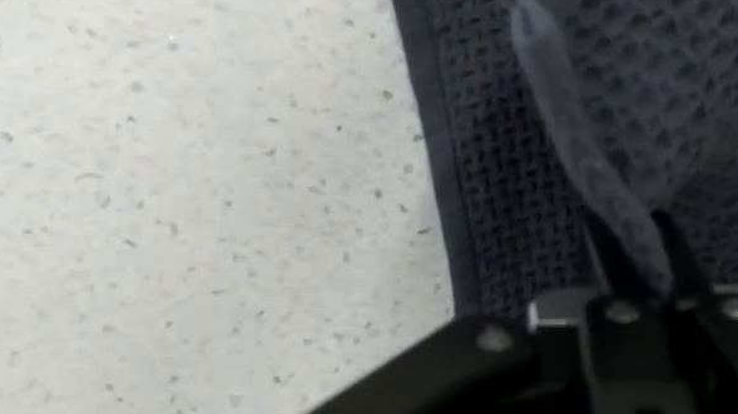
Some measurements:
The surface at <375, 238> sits 10 inches from the camera.
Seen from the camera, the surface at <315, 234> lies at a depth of 9 inches.
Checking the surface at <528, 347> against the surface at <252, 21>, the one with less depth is the surface at <528, 347>.
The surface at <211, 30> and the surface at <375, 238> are 3 inches apart.
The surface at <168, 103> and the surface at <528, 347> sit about 5 inches from each other.
